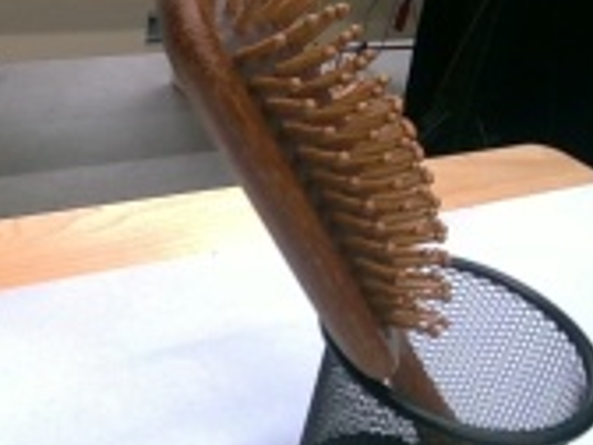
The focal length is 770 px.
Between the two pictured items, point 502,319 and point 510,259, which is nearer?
point 502,319

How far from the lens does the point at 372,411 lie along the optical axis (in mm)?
236

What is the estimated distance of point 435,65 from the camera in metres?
1.58

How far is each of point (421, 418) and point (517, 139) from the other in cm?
150.2

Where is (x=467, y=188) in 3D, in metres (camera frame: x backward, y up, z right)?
(-0.604, 0.026, 0.126)

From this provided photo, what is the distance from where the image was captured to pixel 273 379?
366 mm

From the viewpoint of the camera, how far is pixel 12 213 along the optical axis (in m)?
1.53

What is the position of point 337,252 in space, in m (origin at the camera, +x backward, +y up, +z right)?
(-0.194, -0.007, 0.009)

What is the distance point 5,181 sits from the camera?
5.313 feet

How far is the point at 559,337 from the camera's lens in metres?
0.28

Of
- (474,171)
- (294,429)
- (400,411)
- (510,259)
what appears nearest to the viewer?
(400,411)

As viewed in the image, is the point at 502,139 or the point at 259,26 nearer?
the point at 259,26

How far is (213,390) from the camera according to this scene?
35.1 centimetres

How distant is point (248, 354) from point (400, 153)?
0.20 metres

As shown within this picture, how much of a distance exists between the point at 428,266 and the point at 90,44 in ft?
4.53

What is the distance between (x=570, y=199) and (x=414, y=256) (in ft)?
1.39

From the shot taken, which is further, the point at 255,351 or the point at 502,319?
the point at 255,351

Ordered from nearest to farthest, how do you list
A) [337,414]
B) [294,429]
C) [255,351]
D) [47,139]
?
[337,414]
[294,429]
[255,351]
[47,139]

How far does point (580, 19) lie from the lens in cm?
154.7

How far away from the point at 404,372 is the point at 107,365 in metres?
0.16

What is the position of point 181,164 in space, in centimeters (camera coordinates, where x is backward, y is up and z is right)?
(-184.3, 14.2, -28.3)

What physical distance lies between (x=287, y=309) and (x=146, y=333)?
0.08 m

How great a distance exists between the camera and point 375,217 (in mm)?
189
